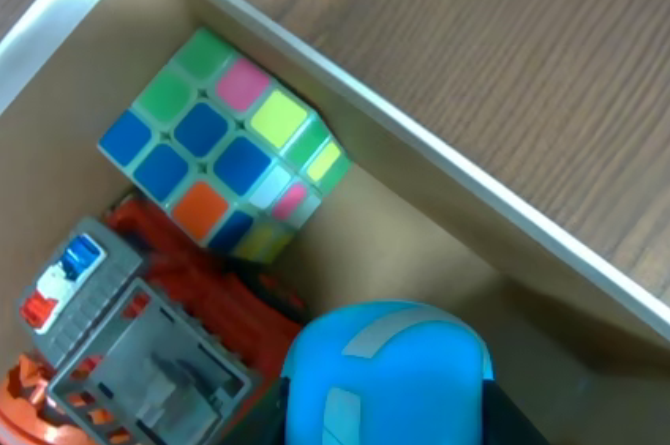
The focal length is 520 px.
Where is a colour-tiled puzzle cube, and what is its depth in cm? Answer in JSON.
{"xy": [226, 149], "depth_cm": 15.6}
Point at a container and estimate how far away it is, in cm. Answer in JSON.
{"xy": [389, 235], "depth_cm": 20.8}
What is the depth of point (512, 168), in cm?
20.7
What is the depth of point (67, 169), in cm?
16.6
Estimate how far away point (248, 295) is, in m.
0.167
